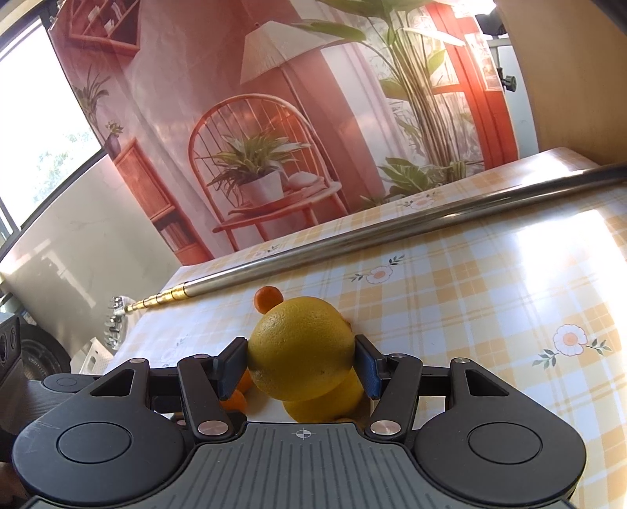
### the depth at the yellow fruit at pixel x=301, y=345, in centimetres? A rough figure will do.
Roughly 12 cm.

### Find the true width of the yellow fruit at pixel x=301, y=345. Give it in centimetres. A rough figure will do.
I'd say 5 cm.

